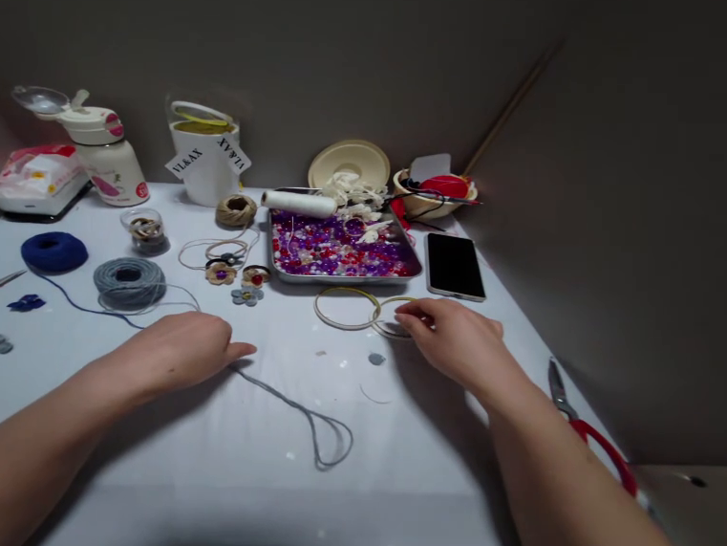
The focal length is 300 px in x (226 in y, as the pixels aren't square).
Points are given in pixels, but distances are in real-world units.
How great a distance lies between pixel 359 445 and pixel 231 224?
410mm

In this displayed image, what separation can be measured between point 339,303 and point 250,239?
19.4 centimetres

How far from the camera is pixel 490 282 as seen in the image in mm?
509

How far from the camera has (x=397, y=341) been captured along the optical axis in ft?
1.259

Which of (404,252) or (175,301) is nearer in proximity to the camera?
(175,301)

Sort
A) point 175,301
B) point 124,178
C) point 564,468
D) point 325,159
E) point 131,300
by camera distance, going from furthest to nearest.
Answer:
point 325,159 → point 124,178 → point 175,301 → point 131,300 → point 564,468

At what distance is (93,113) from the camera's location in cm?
32.0

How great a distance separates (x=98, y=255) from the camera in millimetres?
352

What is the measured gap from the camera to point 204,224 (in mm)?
456

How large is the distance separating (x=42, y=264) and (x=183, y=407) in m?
0.308

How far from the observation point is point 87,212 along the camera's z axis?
0.413m

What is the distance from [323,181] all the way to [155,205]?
309 millimetres

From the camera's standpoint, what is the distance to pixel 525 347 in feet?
1.437

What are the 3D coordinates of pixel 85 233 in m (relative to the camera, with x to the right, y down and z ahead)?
(-0.427, -0.084, 0.379)

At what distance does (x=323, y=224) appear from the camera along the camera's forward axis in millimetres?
498

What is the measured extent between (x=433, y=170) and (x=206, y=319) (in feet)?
1.733

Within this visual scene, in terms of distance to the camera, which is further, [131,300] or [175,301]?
[175,301]

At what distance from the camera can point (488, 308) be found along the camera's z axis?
47.2cm

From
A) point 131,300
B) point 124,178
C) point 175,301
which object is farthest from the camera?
point 124,178

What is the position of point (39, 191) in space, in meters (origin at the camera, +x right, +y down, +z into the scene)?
(-0.463, -0.162, 0.334)

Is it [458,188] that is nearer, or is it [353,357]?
[353,357]

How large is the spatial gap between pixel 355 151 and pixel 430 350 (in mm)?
451

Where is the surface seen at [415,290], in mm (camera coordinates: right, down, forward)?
(66, 34, 459)
